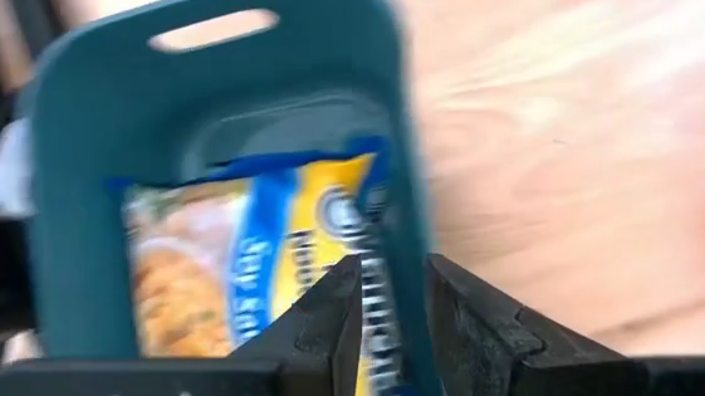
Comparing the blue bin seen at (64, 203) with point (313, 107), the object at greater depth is point (313, 107).
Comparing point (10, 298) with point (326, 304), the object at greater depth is point (10, 298).
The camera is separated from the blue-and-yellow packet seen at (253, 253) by 17.0 centimetres.
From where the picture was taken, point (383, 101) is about 18.9 centimetres away.
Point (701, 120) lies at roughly 17.3 centimetres from the camera.
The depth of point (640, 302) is 17.7 centimetres.
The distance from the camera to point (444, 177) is 19.6 centimetres.
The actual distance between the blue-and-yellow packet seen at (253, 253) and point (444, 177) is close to 9.5 centimetres.
